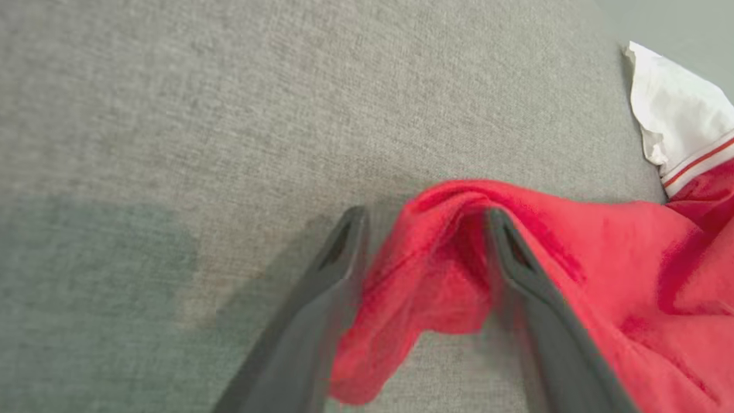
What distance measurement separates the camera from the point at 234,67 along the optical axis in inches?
4.48

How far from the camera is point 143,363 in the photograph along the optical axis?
9.9cm

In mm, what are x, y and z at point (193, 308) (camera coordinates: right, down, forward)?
(-45, 27, 105)

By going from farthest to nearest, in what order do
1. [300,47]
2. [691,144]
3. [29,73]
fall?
1. [691,144]
2. [300,47]
3. [29,73]

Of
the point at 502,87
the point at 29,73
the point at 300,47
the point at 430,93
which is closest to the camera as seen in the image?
the point at 29,73

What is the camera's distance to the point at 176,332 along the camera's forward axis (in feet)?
0.336

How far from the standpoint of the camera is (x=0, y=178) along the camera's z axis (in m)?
0.087

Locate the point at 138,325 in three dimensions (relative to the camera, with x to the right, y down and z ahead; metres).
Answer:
(-0.055, 0.029, 0.098)

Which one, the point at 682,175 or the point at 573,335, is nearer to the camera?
the point at 573,335

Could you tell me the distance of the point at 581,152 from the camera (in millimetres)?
217

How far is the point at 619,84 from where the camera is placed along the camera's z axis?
10.45 inches

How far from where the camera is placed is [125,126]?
9.9 cm

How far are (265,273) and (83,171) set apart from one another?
0.165 feet

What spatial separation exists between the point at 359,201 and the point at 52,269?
0.080 meters

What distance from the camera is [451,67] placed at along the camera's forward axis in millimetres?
162

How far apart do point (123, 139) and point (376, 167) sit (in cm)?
7.4

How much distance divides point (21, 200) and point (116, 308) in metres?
0.031

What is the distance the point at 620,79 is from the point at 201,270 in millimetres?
312

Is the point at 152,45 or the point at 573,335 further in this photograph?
the point at 152,45

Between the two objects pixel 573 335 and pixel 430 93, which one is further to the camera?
pixel 430 93

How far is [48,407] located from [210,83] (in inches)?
3.38

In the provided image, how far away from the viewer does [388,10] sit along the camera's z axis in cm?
14.6

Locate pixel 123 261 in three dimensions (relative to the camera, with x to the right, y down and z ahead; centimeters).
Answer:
(-5.8, 1.3, 9.8)
